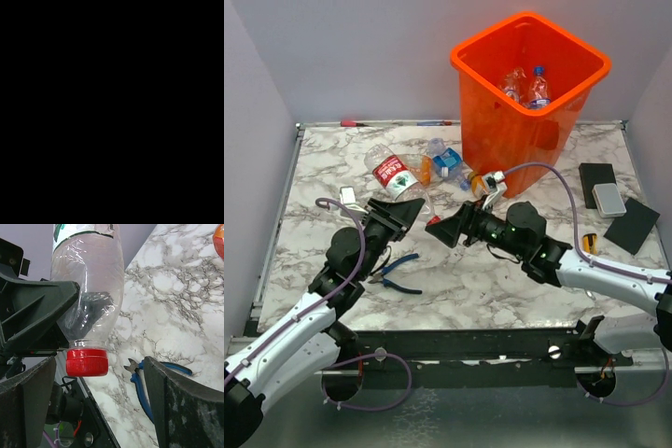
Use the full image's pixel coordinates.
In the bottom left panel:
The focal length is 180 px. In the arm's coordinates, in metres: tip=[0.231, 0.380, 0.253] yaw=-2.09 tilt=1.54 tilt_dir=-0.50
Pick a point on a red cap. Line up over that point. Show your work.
Red cap: pixel (87, 362)
Going straight down, the gripper lands at: (205, 416)
Error right in the image ≈ 0.004 m
Error up in the image ≈ -0.009 m, ignoring height (the point only appears above the landing spot because of the viewpoint)
Image right, in the arm's axes = (cos(yaw), sin(yaw)) = (cos(-2.09), sin(-2.09)) = (-0.496, -0.868)
Image up, in the arm's axes = (-sin(yaw), cos(yaw)) = (0.868, -0.496)
Move = error right × image right + error up × image up = 0.004 × (-0.496, -0.868) + (-0.009) × (0.868, -0.496) = (-0.010, 0.001) m
New position = tip + move = (0.231, 0.380) + (-0.010, 0.001) = (0.221, 0.381) m
Length of the move = √((-0.010)² + 0.001²) = 0.010 m
Lined up before moving (within 0.02 m)? 0.010 < 0.02, so yes
